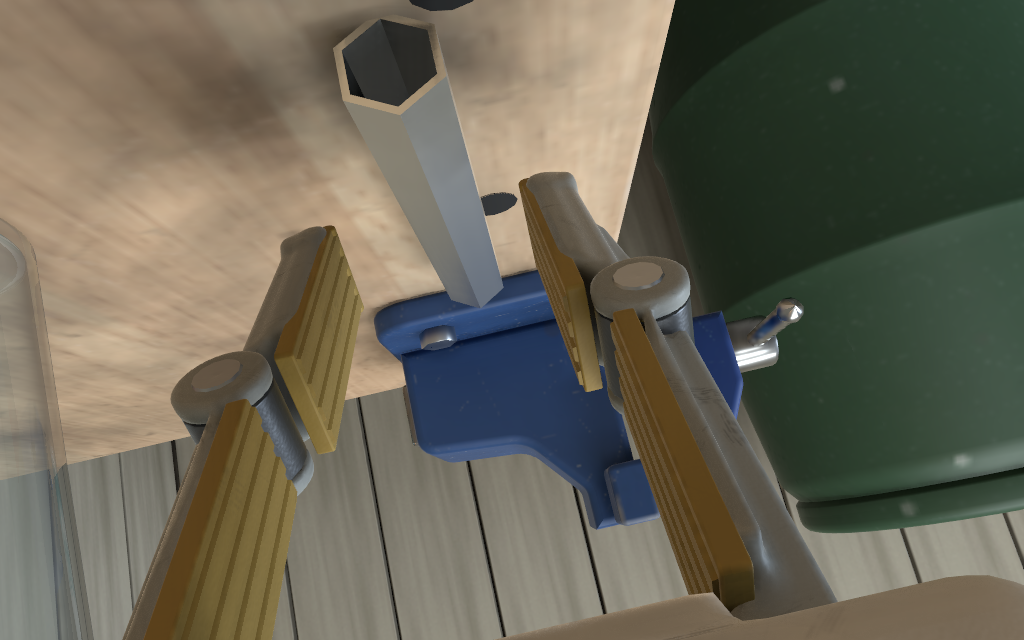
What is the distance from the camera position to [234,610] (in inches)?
3.87

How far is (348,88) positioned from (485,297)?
153 mm

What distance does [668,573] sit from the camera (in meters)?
1.085

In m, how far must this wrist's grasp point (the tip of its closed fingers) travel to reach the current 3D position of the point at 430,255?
0.086

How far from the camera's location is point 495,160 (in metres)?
0.239

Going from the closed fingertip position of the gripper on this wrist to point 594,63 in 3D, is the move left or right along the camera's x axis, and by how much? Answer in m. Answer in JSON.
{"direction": "right", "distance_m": 0.039}

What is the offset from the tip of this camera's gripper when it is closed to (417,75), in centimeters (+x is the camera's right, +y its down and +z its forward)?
(-0.7, -5.0, 1.0)

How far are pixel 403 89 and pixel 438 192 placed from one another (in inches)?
1.08

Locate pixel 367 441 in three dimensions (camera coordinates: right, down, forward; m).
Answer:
(-0.225, 0.189, 1.157)

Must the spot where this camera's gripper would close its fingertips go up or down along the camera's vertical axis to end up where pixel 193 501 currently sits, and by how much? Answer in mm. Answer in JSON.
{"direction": "down", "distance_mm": 35}

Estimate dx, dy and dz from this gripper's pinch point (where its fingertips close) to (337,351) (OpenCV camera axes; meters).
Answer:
(-0.021, 0.016, -0.013)

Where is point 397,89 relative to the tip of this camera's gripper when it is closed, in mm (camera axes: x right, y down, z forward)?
(-12, -48, 16)

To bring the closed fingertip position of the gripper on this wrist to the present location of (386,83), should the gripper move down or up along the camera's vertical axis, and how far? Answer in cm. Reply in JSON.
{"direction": "up", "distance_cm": 4.8}

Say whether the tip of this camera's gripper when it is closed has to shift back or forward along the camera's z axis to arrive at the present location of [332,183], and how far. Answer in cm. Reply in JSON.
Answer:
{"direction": "forward", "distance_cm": 5.8}

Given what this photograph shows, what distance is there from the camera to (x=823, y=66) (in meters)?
0.756

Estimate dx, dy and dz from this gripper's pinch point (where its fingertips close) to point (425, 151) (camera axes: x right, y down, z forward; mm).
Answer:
(-4, -30, 5)

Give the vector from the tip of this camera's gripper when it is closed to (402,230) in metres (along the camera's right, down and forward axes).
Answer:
(-0.024, -0.024, 0.105)

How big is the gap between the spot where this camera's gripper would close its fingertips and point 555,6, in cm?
6.8

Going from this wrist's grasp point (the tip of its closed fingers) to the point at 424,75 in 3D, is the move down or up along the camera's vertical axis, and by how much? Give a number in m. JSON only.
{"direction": "up", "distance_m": 0.050}
